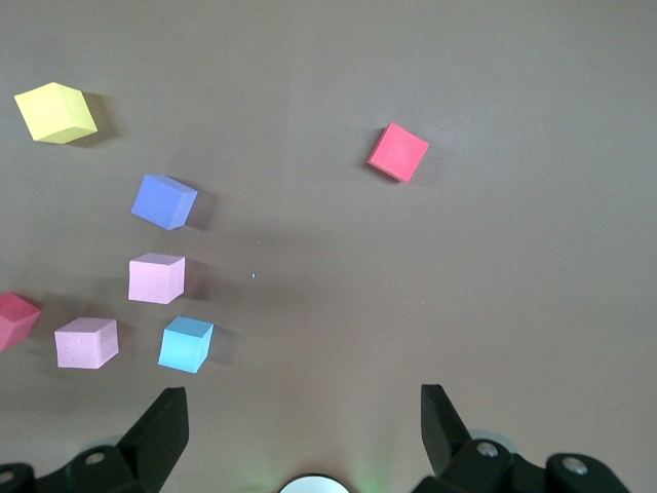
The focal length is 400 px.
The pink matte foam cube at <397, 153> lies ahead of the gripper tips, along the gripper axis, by 39.9 centimetres.
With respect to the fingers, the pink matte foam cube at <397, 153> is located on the right.
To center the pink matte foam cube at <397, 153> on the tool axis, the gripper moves 10.6 centimetres right and 14.4 centimetres up.
